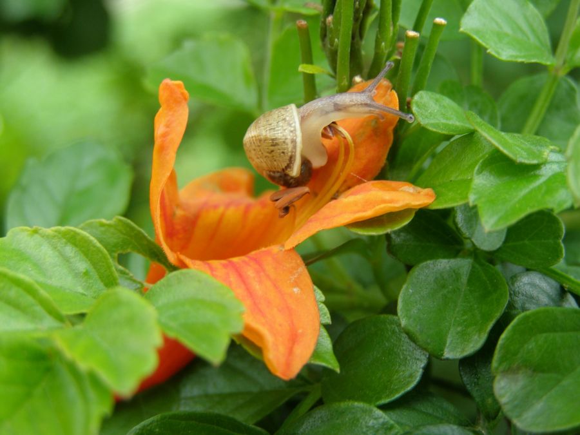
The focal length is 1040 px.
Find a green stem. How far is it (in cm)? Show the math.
Position in the image: (306, 59)
Edges: (301, 19), (310, 100)
Span in the image = √((310 - 301)² + (100 - 19)²) = 81 px
True span ≈ 1.5 cm
Depth = focal length · true span / span in the image = 1040 · 1.5 / 81 = 19.3 cm
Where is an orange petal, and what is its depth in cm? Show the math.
Position in the image: (363, 206)
Edges: (285, 242), (431, 189)
Span in the image = √((431 - 285)² + (242 - 189)²) = 155 px
True span ≈ 2.5 cm
Depth = focal length · true span / span in the image = 1040 · 2.5 / 155 = 16.8 cm
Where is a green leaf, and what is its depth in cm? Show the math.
Position in the image: (70, 188)
Edges: (7, 206), (131, 170)
Span in the image = √((131 - 7)² + (206 - 170)²) = 129 px
True span ≈ 3.0 cm
Depth = focal length · true span / span in the image = 1040 · 3.0 / 129 = 24.2 cm
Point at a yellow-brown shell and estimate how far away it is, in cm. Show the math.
Position in the image: (275, 142)
Edges: (270, 171), (283, 106)
Span in the image = √((283 - 270)² + (171 - 106)²) = 66 px
True span ≈ 1.2 cm
Depth = focal length · true span / span in the image = 1040 · 1.2 / 66 = 18.9 cm
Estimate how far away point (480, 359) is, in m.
0.171
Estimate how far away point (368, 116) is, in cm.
18.3
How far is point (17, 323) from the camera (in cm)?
15.2
